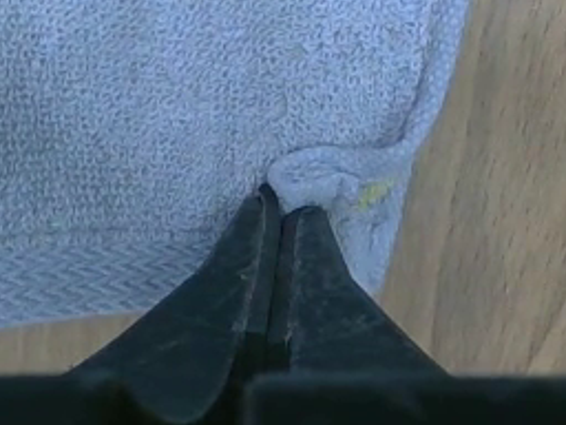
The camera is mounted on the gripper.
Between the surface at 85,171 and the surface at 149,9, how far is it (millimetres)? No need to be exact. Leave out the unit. 31
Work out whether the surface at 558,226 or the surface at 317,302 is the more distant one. surface at 558,226
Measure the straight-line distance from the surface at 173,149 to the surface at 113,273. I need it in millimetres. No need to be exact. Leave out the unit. 27
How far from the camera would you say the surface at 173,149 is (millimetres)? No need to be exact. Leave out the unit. 148
